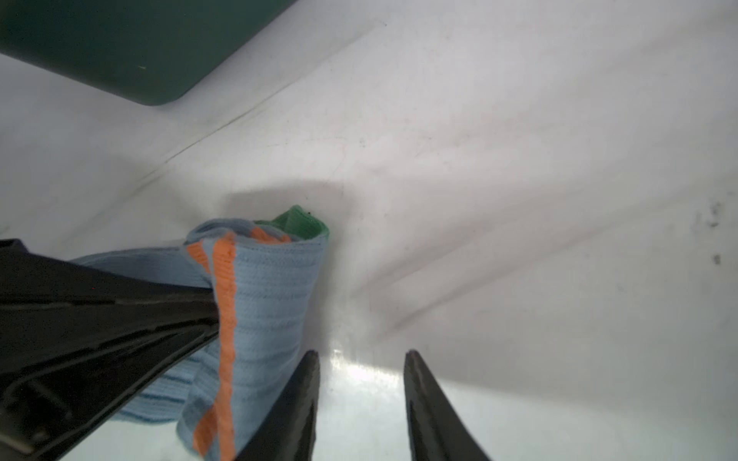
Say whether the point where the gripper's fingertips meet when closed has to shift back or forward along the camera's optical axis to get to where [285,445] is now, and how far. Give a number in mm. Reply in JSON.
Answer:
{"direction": "back", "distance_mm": 36}

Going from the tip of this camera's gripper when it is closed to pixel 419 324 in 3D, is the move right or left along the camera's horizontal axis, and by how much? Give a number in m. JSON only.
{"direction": "right", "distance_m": 0.029}

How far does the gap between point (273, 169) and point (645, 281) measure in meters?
0.17

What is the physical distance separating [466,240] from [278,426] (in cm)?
9.6

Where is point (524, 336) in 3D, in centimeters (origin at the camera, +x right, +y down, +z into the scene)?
(7.4, 4.9, 11.5)

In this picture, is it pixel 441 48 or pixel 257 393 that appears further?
pixel 441 48

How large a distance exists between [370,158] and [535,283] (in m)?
0.09

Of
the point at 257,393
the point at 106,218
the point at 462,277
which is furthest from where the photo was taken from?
the point at 106,218

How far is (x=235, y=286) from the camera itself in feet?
0.30

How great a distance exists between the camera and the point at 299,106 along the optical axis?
0.429ft

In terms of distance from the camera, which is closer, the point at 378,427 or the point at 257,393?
the point at 257,393

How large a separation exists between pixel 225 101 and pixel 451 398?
179 millimetres

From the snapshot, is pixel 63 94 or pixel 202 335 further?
pixel 63 94

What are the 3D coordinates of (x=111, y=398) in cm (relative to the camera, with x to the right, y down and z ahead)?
(-9.8, 6.7, 10.2)

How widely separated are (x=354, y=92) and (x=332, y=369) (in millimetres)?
129

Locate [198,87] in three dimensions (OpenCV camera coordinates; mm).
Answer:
(-88, -67, 141)

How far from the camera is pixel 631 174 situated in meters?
0.11

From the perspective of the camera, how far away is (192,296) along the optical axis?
109 mm

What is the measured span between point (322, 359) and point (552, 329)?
10.7cm

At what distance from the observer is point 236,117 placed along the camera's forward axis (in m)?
0.14

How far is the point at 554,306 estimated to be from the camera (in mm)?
113

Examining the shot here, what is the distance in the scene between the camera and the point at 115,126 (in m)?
0.15

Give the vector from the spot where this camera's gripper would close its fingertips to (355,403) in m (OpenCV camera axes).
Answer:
(-0.001, 0.035, 0.033)

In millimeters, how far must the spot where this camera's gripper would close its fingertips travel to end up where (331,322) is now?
38

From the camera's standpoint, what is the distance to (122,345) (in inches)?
3.57

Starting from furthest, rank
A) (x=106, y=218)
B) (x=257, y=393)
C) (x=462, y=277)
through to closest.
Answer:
(x=106, y=218)
(x=462, y=277)
(x=257, y=393)

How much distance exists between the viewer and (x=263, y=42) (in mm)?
135
